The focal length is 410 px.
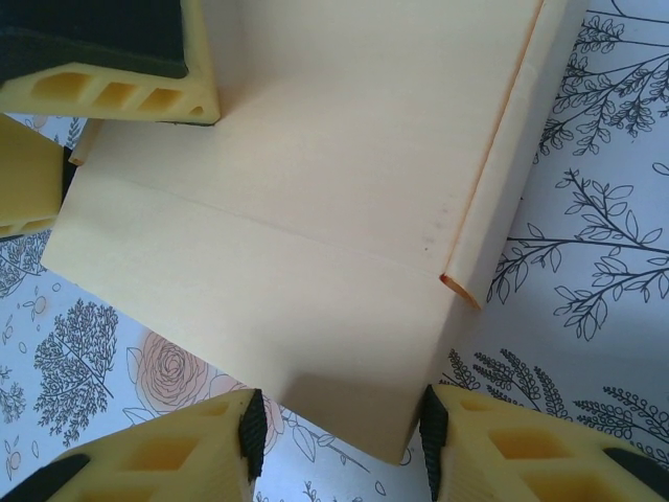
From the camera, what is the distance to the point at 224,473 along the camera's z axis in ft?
0.210

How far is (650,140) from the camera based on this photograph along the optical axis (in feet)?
0.368

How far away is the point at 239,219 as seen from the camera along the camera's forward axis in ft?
0.372

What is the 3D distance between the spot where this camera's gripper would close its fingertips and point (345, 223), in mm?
43

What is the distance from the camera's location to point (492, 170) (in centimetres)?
8.7

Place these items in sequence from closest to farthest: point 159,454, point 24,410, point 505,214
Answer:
point 159,454
point 505,214
point 24,410

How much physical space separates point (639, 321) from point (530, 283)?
27mm

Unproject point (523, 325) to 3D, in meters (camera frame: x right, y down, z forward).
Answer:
(0.052, 0.021, 0.114)

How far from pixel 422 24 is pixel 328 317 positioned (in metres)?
0.075

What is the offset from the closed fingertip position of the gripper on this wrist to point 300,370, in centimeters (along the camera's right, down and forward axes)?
(-1.0, -0.7, 0.3)

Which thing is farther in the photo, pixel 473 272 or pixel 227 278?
pixel 227 278

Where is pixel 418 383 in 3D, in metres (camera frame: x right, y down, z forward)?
(0.017, 0.028, 0.086)

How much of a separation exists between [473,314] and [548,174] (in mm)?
48

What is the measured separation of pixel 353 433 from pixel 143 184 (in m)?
0.101

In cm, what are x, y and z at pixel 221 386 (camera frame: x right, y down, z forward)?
(-4.3, 5.0, 15.0)

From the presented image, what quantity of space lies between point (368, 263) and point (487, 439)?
0.044m

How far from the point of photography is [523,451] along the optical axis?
0.236 ft

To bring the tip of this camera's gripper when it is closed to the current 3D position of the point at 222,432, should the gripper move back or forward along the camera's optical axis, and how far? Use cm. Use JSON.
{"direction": "back", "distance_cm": 2.4}

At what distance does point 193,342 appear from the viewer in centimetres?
11.0

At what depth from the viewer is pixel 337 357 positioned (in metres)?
0.094

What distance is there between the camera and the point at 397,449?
0.086 metres

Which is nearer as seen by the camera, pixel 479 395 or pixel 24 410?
pixel 479 395

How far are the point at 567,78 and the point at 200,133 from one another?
0.115 metres

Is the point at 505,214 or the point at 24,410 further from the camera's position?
the point at 24,410

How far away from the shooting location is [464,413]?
0.246 ft

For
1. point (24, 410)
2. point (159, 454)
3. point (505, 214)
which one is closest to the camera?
point (159, 454)

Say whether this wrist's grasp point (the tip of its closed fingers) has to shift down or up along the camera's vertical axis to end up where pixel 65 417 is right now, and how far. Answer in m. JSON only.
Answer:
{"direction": "down", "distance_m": 0.039}
